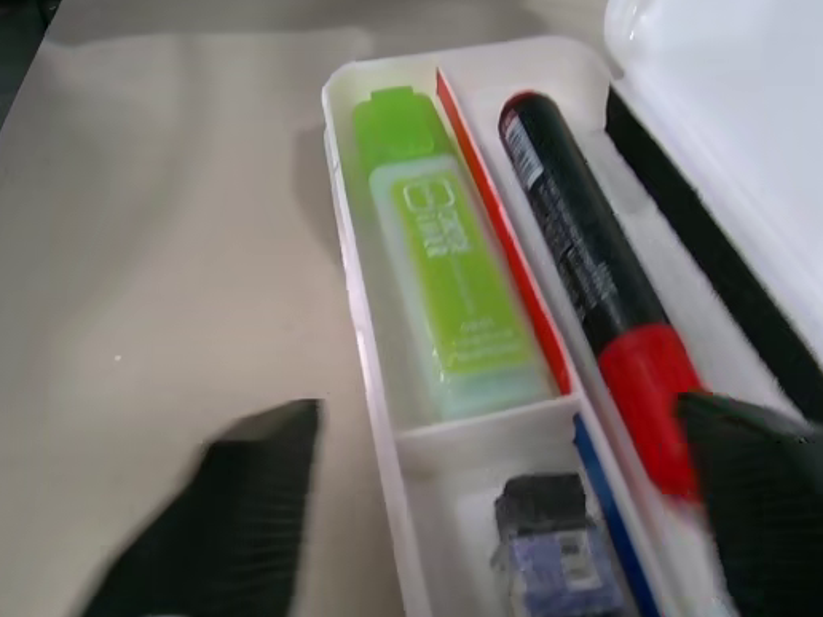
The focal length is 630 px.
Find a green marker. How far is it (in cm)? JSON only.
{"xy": [480, 359], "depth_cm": 13.1}
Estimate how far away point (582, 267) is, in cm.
14.4
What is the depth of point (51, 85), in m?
0.24
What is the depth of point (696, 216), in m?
0.16
